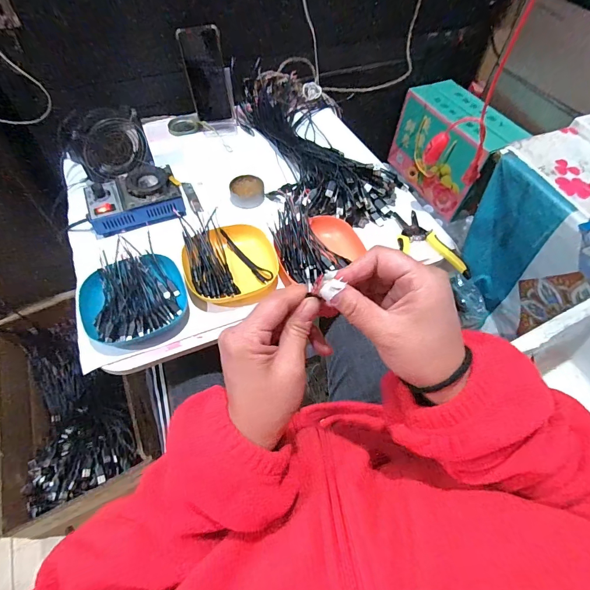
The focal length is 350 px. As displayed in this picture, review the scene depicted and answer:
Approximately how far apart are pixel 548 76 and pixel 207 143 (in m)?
0.79

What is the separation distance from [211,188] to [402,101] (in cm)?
68.8

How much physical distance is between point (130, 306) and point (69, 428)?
392 mm

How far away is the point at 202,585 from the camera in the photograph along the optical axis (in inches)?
8.87

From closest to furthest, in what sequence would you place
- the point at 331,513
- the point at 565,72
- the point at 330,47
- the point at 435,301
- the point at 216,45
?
the point at 435,301, the point at 331,513, the point at 216,45, the point at 565,72, the point at 330,47

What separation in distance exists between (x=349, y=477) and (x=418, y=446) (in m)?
0.07

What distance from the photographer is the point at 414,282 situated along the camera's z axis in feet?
0.78

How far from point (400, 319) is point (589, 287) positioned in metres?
0.64

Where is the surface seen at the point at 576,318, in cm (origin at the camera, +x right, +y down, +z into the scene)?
(46.1, 3.9, 57.4)

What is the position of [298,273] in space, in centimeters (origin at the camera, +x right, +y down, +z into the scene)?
(0.5, -3.3, 52.7)

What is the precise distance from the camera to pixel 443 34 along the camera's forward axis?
0.91 meters

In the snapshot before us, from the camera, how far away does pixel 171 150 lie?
716mm

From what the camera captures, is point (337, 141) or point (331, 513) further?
point (337, 141)

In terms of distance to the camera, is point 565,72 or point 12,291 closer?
point 565,72

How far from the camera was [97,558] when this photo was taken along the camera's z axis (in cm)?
26.0

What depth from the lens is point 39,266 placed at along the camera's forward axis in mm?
1005

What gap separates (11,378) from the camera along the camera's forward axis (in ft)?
2.54

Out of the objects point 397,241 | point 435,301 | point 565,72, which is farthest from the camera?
point 565,72

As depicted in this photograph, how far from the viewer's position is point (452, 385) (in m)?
0.25

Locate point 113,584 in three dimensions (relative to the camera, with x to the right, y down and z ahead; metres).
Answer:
(-0.126, 0.201, 0.243)

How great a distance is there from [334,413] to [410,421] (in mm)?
213

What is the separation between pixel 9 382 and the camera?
0.77 metres

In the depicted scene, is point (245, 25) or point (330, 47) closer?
point (245, 25)
